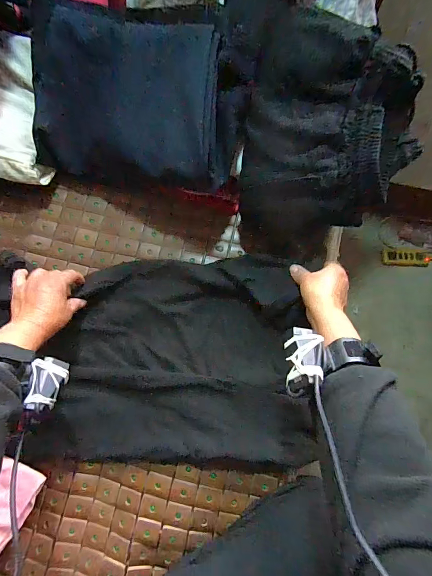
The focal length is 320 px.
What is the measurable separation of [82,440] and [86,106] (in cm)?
53.1

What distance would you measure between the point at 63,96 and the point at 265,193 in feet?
1.180

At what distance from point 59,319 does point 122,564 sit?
0.354m

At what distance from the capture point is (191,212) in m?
0.556

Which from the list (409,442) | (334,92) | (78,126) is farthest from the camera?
(78,126)

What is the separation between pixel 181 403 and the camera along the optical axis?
47.8cm

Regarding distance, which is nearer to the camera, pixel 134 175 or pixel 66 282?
pixel 66 282

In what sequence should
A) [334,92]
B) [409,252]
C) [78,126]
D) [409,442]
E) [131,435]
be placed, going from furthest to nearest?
[409,252], [78,126], [131,435], [334,92], [409,442]

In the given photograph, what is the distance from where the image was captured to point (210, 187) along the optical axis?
1.778ft

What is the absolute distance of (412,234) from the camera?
1223 mm

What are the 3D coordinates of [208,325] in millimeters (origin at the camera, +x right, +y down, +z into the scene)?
(-13, 60, 504)

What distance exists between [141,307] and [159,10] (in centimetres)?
42.9

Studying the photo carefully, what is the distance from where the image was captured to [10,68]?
0.536 metres

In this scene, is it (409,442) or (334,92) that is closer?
(409,442)

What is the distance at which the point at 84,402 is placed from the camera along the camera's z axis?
1.614 ft

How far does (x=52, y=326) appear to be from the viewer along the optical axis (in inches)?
16.67

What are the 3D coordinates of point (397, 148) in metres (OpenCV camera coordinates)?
(0.252, -0.192, 0.452)

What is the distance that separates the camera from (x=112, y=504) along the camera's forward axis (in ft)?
1.511

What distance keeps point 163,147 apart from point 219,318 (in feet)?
0.968

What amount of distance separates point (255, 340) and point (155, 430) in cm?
20.4

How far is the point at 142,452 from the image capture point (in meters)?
0.470

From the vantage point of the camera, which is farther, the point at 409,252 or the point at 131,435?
the point at 409,252

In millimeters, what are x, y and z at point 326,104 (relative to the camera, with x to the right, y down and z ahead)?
(146, -242, 438)
